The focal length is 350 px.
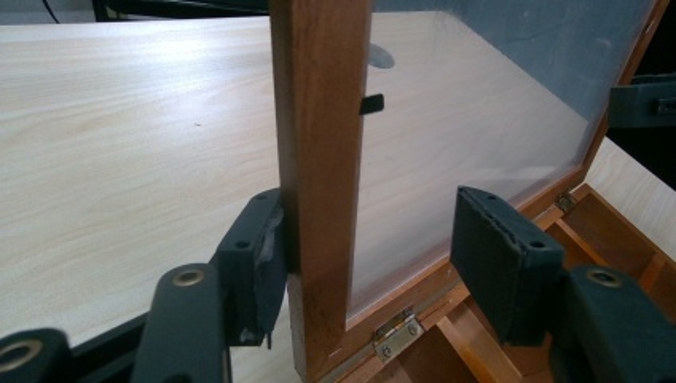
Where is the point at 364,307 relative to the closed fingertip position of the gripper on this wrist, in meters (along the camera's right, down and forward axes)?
(0.000, 0.035, 0.014)

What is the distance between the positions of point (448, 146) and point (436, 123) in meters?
0.019

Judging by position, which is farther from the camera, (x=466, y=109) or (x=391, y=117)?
(x=466, y=109)

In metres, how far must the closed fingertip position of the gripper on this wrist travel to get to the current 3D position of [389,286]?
0.039

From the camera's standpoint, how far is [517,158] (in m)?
0.180

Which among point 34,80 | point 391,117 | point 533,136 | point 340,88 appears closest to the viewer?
point 340,88

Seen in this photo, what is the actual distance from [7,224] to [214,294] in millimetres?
182

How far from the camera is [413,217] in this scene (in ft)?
0.415

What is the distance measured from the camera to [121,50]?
27.0 cm

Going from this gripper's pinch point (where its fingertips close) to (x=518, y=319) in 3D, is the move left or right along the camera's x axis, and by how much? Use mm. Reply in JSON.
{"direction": "right", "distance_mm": 28}

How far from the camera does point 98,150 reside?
0.211 metres

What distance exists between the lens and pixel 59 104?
222mm

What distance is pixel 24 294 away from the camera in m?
0.155

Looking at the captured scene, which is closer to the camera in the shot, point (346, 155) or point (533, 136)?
point (346, 155)

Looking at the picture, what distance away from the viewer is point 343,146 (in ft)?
0.252

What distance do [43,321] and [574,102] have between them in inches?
11.46

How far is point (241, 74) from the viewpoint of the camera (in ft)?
0.977

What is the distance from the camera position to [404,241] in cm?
12.9

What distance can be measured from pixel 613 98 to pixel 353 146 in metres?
0.202

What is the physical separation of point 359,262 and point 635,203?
418 mm

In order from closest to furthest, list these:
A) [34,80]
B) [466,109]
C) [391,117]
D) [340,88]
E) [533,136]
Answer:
1. [340,88]
2. [391,117]
3. [466,109]
4. [533,136]
5. [34,80]

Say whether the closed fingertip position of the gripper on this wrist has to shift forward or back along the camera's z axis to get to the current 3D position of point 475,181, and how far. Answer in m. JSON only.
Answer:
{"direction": "forward", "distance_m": 0.047}

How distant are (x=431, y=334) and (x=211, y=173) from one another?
6.41 inches

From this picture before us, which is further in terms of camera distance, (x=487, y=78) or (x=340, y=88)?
(x=487, y=78)

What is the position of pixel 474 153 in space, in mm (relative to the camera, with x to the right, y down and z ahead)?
(57, -16, 144)

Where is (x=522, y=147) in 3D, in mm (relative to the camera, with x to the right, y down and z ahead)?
(95, -23, 179)

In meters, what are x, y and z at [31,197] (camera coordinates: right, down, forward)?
(-0.163, 0.003, 0.182)
